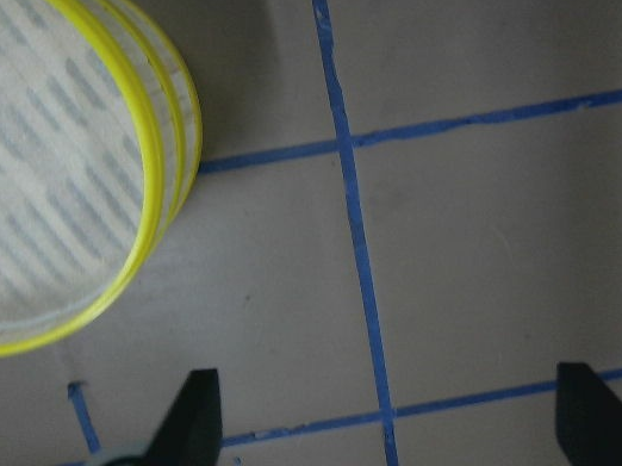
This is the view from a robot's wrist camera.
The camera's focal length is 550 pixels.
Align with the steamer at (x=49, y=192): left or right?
left
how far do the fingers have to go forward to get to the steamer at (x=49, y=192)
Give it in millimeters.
160
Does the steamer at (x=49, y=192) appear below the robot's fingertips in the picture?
no
